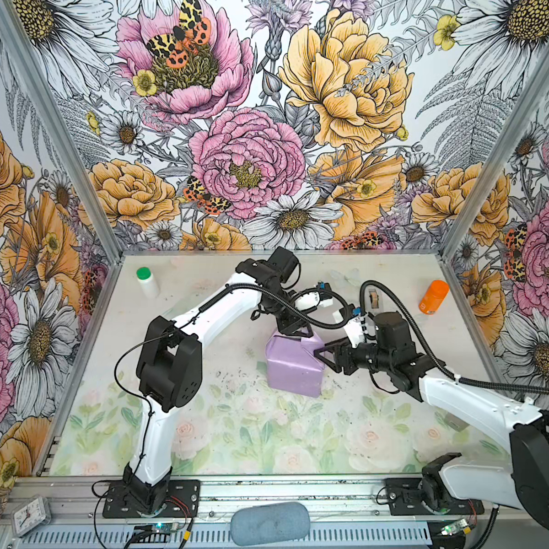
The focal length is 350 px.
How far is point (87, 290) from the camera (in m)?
1.101
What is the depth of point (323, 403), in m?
0.895
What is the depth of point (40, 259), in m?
0.876
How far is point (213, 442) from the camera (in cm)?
83.4
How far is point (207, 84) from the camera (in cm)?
87.1
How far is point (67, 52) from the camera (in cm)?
81.2
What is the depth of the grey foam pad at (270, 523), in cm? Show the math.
Endpoints: (230, 529), (309, 517)
Real span ~ 16.2 cm
Span in pixels = sqrt((309 - 230)**2 + (529 - 517)**2) = 80 px
Depth = focal length * real span / span in pixels = 350 * 16.2 / 80 = 70.9 cm
